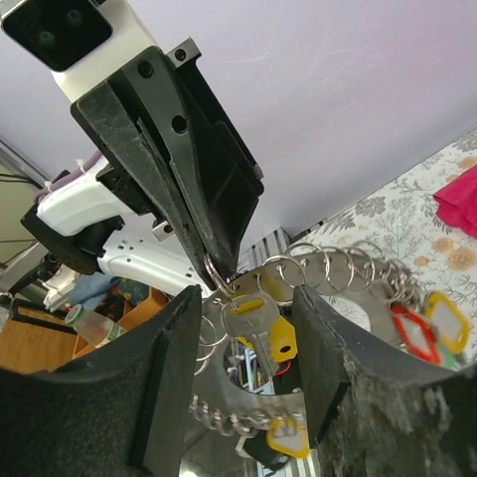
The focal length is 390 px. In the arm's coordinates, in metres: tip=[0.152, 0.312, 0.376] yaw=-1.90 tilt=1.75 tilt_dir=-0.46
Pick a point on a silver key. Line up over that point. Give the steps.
Silver key: pixel (249, 322)
Going straight down, the gripper lands: below the image
Gap right in the image ≈ -0.014 m
Gap up in the image ≈ 0.007 m
Image right, in the arm's axes = (cos(yaw), sin(yaw)) = (cos(-1.90), sin(-1.90)) = (-0.323, -0.946)
Image up, in the arm's axes = (-sin(yaw), cos(yaw)) = (0.946, -0.323)
Move = gap right * image right + gap up * image up = -0.014 * (-0.323, -0.946) + 0.007 * (0.946, -0.323) = (0.011, 0.011) m
New position = tip + move = (0.152, 0.312) + (0.011, 0.011) = (0.163, 0.323) m
Length of the move = sqrt(0.011^2 + 0.011^2) = 0.016 m
Lined up before the move (within 0.02 m)? 0.016 < 0.02, so yes
